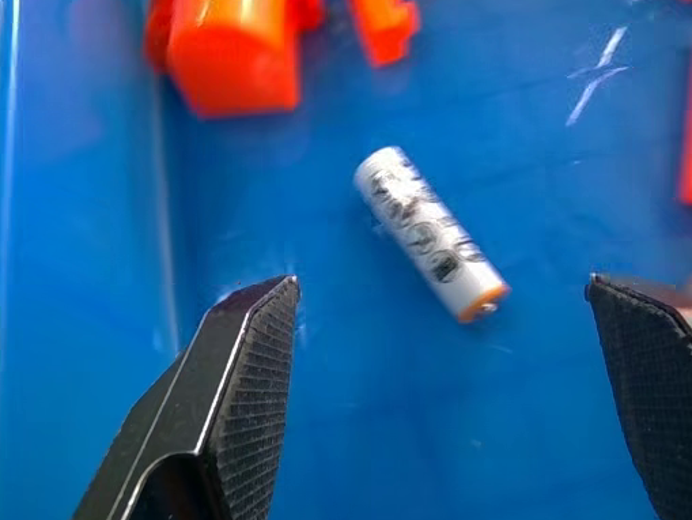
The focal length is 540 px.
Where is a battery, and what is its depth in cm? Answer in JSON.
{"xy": [403, 200], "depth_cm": 13.3}
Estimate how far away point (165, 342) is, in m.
0.125
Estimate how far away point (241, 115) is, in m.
0.158
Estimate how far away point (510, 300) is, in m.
0.133
